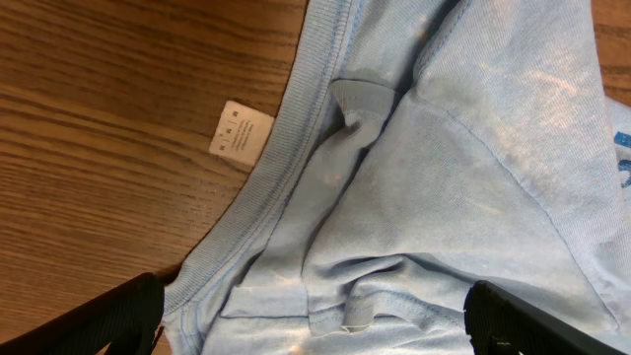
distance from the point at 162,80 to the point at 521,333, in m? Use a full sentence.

The point at 162,80 and the point at 521,333 are 0.149 meters apart.

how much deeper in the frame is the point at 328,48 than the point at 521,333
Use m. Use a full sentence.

The depth gap between the point at 521,333 and the farther point at 328,48 is 0.060 meters.

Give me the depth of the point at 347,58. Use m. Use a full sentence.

In camera coordinates, the point at 347,58 has a depth of 0.133 meters.

